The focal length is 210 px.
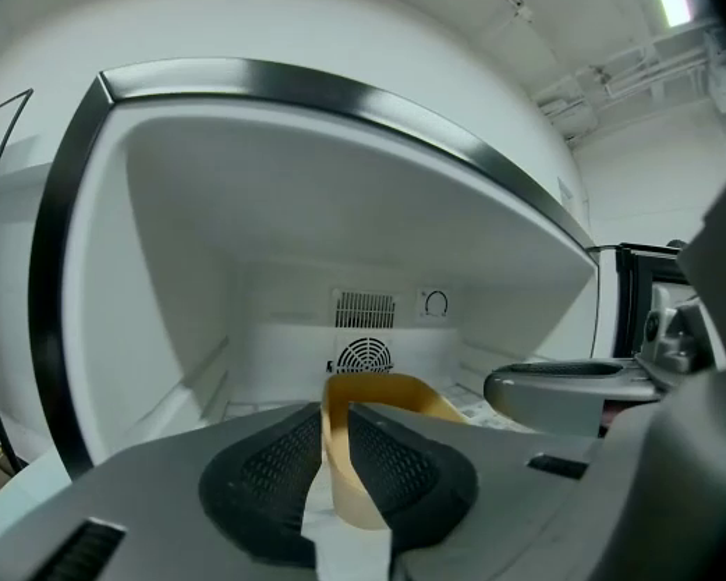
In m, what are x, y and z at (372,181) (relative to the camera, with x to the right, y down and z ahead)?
(0.004, -0.042, 0.076)

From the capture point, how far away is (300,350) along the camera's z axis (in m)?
0.248

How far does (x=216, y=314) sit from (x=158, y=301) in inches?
3.93

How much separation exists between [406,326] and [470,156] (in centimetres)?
26.0

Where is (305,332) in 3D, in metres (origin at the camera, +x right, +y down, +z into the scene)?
(-0.071, 0.052, 0.251)

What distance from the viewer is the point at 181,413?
83 mm

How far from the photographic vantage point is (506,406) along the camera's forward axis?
0.113 meters

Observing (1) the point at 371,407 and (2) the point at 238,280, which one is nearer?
(1) the point at 371,407

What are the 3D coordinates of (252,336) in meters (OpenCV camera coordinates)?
(-0.130, 0.055, 0.226)

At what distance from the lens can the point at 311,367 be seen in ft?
0.832

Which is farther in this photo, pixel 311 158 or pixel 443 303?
pixel 443 303

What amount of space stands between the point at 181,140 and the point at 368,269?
249 mm

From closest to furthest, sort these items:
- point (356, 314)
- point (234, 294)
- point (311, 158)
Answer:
1. point (311, 158)
2. point (234, 294)
3. point (356, 314)

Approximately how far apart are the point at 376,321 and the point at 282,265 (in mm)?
147

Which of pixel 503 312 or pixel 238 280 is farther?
pixel 503 312

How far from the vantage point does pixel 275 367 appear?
235 mm

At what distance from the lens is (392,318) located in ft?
0.984

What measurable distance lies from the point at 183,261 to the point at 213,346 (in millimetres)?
96

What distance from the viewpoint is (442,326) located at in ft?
1.107

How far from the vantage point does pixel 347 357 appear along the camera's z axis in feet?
0.877

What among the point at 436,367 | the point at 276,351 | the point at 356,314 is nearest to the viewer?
the point at 276,351

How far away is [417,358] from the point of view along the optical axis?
319 mm

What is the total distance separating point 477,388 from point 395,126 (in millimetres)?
360
